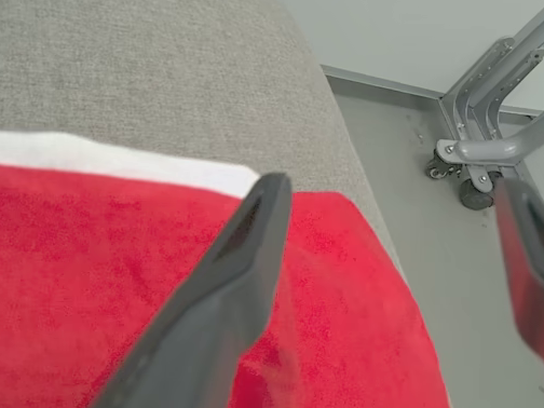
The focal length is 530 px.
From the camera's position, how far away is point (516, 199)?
0.090 m

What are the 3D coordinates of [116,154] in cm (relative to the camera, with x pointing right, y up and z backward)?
(-6.4, 2.1, -24.2)

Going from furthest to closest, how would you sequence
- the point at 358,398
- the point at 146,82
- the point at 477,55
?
the point at 477,55 → the point at 146,82 → the point at 358,398

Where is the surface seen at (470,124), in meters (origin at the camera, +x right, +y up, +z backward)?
(0.353, 0.143, -0.902)

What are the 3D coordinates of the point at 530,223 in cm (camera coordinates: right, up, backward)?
(4.4, -0.4, -8.4)

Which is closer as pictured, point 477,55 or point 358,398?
point 358,398

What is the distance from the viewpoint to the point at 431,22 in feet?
2.545

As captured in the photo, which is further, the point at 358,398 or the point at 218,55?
the point at 218,55

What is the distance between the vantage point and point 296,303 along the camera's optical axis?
0.215 metres

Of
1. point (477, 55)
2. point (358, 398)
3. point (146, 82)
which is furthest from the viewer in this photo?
point (477, 55)

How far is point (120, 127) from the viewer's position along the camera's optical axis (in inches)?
10.02

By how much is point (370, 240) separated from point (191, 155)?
0.093 m

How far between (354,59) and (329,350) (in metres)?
0.673

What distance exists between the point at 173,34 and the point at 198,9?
0.036 meters

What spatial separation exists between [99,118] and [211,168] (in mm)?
52

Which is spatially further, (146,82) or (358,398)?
(146,82)

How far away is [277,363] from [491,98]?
0.803 m

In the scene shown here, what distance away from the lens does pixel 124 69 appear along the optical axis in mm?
275

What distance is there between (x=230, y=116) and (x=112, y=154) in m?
0.069

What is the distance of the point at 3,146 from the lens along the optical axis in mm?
224

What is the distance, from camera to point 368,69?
32.85 inches

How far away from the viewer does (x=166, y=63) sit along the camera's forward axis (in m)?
0.290

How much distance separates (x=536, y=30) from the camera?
82.1 centimetres
